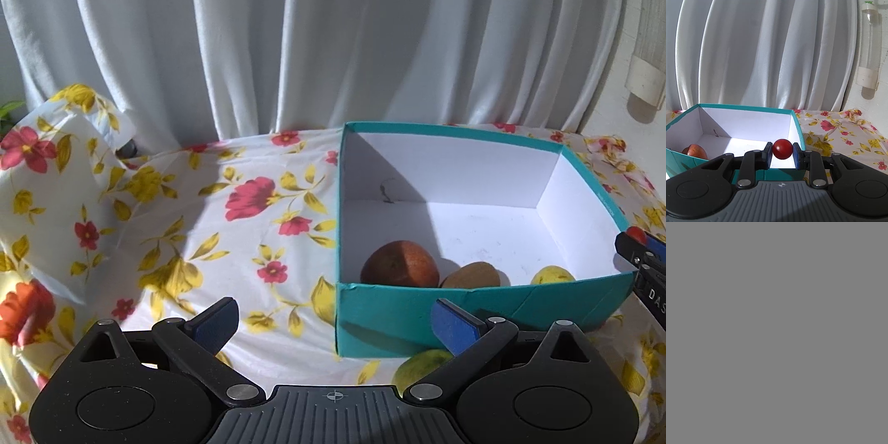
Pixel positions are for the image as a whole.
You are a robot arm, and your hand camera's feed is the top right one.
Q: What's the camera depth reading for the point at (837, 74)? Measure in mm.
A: 579 millimetres.
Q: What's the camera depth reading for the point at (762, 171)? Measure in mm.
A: 149 millimetres.
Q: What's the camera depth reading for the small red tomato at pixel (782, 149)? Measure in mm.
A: 124 millimetres.
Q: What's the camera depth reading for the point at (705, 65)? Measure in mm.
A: 425 millimetres.
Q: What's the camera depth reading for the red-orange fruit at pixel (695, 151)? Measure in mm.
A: 224 millimetres.
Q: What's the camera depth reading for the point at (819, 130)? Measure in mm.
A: 462 millimetres.
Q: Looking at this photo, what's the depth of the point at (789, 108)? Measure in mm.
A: 607 millimetres.
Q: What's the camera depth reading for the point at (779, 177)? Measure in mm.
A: 154 millimetres.
